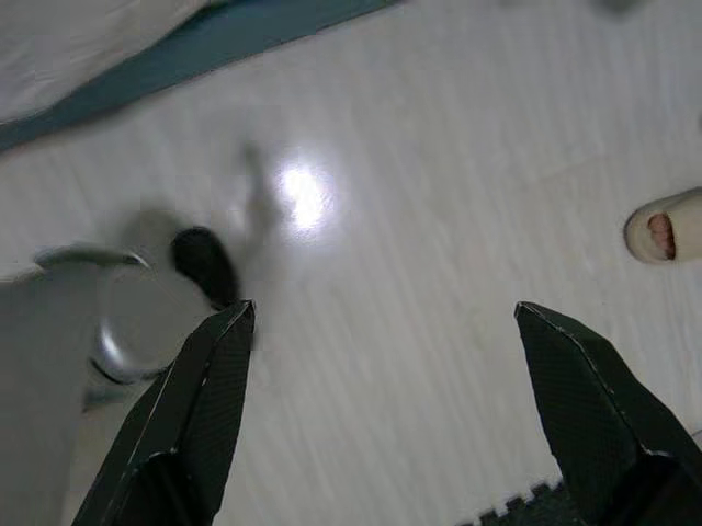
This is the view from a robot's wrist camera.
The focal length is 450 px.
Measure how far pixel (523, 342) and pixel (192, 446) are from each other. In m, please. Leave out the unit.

0.080

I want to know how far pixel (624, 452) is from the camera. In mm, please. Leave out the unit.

68

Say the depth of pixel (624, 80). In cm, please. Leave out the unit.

63.7

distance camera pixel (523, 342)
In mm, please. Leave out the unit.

111

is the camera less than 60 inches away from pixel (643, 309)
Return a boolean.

true

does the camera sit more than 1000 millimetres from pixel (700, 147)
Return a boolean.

false

